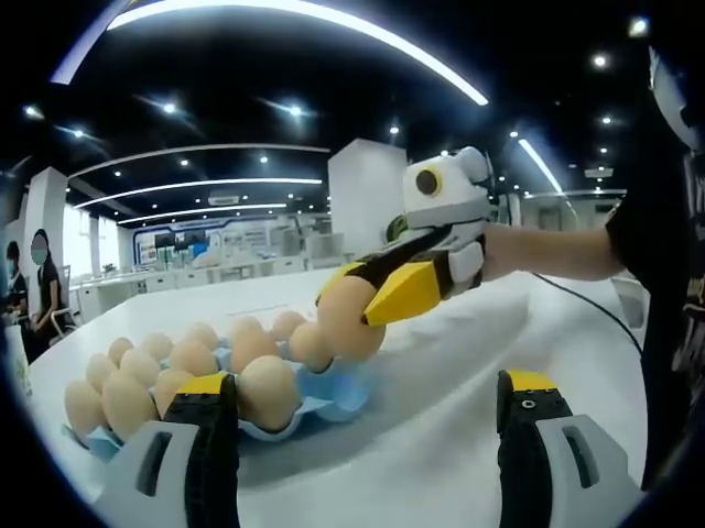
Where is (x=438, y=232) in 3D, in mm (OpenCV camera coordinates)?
(72, -34, 211)

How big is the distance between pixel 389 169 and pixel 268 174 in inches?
105.38

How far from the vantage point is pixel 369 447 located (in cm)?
10.8

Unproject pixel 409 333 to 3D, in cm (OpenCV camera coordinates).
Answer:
(5.9, 8.3, 28.2)

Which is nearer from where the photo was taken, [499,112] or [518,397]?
[518,397]

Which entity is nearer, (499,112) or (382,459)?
(382,459)

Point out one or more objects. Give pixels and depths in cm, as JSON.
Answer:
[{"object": "long white table", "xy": [441, 440], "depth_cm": 10.5}, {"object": "blue egg tray", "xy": [336, 393], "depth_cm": 13.5}]

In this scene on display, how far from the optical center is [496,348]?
0.676ft

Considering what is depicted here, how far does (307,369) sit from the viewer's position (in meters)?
0.146

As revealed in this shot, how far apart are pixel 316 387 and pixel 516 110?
4065 millimetres

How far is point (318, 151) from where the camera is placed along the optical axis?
3.937m

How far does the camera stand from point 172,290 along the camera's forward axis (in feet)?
2.395

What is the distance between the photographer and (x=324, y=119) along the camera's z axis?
3013mm

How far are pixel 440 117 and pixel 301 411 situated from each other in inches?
156.23

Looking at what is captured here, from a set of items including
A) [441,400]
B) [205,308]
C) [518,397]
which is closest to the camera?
[518,397]

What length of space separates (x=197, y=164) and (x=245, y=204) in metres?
1.970

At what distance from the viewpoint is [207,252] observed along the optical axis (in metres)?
2.310

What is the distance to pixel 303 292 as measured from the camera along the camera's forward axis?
23.84 inches
